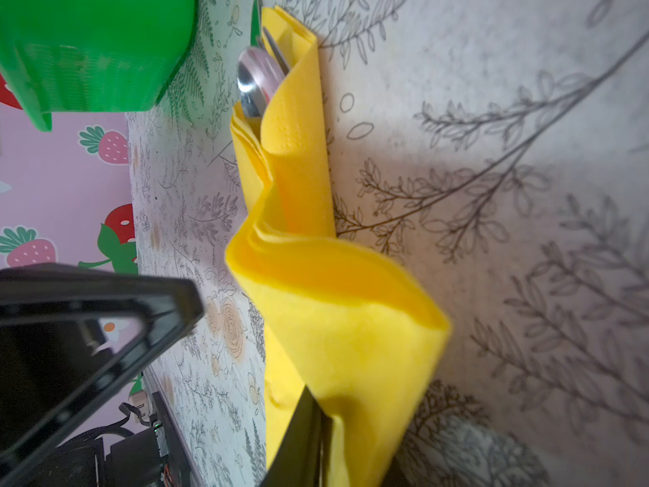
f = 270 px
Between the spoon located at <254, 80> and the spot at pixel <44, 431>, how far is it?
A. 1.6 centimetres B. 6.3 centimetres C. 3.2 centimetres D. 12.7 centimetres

D

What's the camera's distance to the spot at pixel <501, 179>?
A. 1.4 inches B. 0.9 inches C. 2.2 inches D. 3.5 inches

C

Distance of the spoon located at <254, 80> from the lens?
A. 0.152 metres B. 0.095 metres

B

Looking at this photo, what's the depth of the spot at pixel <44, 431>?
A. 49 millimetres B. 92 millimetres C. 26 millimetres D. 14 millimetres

B

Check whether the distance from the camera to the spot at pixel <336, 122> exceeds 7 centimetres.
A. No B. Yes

B

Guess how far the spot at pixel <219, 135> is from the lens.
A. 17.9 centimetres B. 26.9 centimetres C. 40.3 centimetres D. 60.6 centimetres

A

